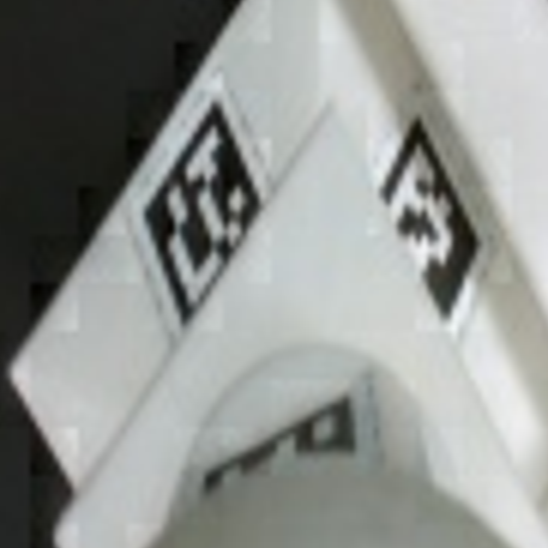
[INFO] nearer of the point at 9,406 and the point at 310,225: The point at 310,225.
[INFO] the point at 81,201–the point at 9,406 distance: 3 cm.
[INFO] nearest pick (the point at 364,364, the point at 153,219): The point at 364,364.
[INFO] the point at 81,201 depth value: 20 cm.
